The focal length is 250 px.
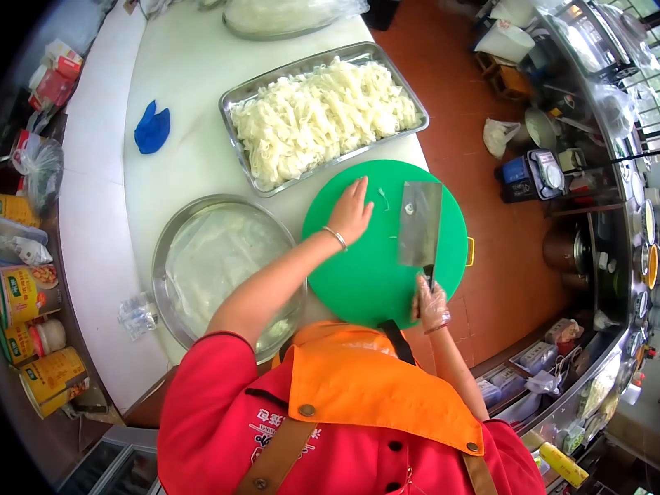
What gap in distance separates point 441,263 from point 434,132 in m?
1.531

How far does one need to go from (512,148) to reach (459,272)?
4.558 feet

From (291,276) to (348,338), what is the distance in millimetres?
149

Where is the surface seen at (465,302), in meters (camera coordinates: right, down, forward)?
(0.952, 0.391, 1.586)

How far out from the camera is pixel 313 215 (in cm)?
57.2

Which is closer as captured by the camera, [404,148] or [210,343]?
[210,343]

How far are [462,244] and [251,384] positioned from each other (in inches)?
22.01

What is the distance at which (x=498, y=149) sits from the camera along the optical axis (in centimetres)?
132.8

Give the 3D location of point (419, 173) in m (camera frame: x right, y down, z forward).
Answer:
(0.217, -0.182, 0.576)

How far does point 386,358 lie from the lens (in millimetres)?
279

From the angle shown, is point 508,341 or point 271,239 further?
point 508,341

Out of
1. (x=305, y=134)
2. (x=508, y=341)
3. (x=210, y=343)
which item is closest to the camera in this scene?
(x=210, y=343)

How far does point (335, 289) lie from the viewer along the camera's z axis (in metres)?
0.578

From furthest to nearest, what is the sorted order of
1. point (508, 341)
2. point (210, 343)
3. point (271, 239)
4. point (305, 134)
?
point (508, 341), point (271, 239), point (305, 134), point (210, 343)

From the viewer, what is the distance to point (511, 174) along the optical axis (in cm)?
120.9

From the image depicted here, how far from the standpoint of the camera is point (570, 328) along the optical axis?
108.6cm

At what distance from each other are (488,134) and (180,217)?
179.1 cm

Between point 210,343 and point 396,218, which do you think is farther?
point 396,218

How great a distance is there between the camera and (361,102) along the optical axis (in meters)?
0.568

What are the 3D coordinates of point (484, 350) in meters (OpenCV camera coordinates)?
(1.021, 0.702, 1.366)

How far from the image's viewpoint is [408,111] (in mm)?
579

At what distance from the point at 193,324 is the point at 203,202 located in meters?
0.323

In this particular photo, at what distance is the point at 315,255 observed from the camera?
45.0 centimetres
